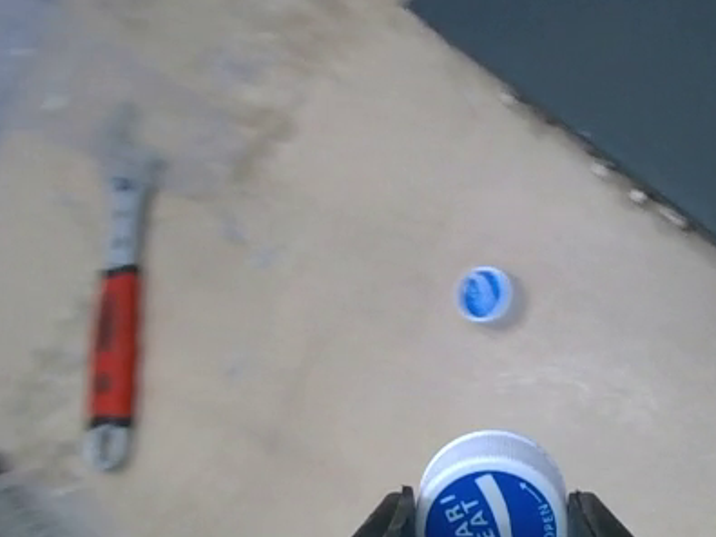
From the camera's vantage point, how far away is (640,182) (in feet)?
1.100

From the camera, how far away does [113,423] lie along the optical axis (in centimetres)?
53.3

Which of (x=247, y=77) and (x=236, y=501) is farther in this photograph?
(x=247, y=77)

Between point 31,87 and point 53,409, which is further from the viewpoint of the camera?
point 53,409

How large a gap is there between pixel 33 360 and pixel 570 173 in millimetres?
420

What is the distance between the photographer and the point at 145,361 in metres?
0.547

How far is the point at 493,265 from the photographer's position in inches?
16.16

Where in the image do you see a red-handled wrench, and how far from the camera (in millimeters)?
(109, 345), 548 millimeters

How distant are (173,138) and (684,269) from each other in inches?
13.04

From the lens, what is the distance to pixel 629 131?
1.106 ft

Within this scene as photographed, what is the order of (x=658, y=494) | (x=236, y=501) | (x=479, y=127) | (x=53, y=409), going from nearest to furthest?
(x=658, y=494), (x=479, y=127), (x=236, y=501), (x=53, y=409)

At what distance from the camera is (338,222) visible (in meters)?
0.480

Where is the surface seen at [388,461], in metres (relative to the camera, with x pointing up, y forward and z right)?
(-0.103, 0.419, 0.017)

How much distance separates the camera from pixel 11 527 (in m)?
0.222

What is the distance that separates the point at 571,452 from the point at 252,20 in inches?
14.57

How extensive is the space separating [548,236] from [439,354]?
8.5cm

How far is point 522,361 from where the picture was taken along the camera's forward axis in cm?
38.7

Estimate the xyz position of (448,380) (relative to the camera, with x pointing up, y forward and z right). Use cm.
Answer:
(-5.9, 41.0, 4.8)
